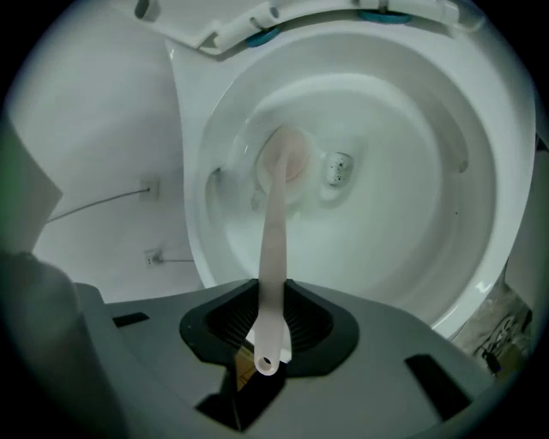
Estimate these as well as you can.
The spot at (327, 183) is more remote from the camera than the spot at (269, 120) by 10.5 centimeters.
Between the spot at (210, 231) and the pale toilet brush handle @ (273, 257), the one that comes first in depth is the pale toilet brush handle @ (273, 257).
Ranking the spot at (178, 165) and the spot at (274, 137) by depth, the farther comes out as the spot at (178, 165).
From where the picture was taken, the spot at (278, 282) is about 10.2 centimeters away.
Looking through the camera, the spot at (159, 173) is about 43.9 centimeters away.
The spot at (274, 137) lies at a distance from the pale toilet brush handle @ (273, 257) of about 19.0 centimeters.
